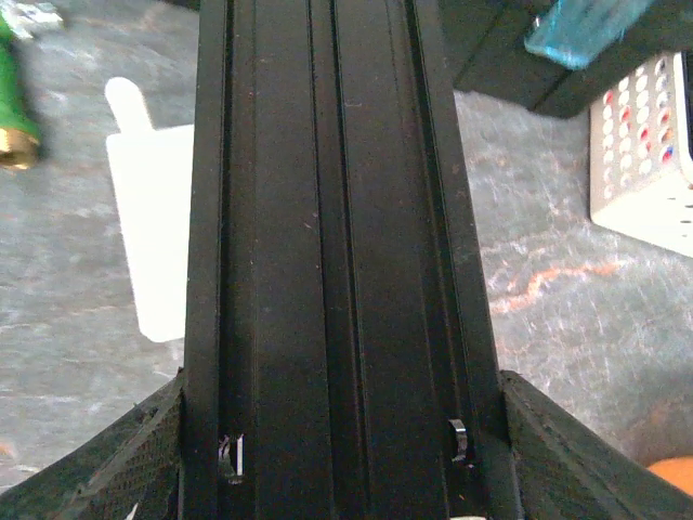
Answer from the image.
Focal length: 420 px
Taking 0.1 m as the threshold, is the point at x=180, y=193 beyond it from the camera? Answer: yes
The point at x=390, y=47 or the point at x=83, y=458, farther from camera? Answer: point at x=390, y=47
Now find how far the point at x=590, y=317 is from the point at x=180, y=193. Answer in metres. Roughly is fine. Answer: 0.28
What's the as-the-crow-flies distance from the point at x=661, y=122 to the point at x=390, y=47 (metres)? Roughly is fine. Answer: 0.24
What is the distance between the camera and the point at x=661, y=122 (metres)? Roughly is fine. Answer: 0.26
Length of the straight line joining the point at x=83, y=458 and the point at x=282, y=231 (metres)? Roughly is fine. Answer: 0.05
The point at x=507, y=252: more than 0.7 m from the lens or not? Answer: no
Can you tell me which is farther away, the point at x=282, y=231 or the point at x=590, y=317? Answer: point at x=590, y=317
